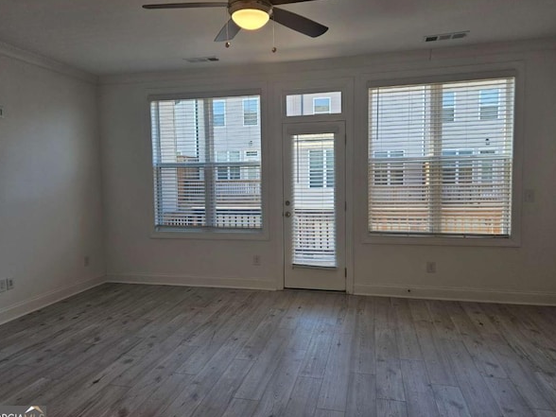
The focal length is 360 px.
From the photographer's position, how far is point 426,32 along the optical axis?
340 cm

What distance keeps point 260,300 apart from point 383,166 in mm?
2092

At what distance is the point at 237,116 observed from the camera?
4.50 metres

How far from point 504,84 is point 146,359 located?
4359mm

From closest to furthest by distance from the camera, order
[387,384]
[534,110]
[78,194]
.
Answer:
[387,384] < [534,110] < [78,194]

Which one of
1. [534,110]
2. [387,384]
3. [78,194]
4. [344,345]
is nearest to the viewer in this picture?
[387,384]

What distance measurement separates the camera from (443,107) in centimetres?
395

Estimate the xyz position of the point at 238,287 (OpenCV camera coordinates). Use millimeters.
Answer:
(-501, 1012, 4634)

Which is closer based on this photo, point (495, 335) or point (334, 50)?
point (495, 335)

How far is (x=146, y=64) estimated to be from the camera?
4346 mm

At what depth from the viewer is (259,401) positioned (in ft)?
7.57

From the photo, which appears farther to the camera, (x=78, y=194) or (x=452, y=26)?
(x=78, y=194)

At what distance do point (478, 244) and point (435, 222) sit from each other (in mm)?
501

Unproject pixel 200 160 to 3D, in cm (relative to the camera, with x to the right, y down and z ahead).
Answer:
(-99, -62, 465)

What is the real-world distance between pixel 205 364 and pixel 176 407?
513 millimetres

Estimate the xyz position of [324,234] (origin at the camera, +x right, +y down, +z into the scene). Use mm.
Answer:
(564, 318, 4358)

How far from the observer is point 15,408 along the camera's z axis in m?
2.29

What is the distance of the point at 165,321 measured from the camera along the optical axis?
11.9 feet

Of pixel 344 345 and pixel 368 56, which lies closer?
pixel 344 345

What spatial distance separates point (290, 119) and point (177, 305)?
2.52 metres

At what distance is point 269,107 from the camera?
4399 millimetres

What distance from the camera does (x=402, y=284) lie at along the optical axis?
4.19 meters

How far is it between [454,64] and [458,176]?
1.21 meters
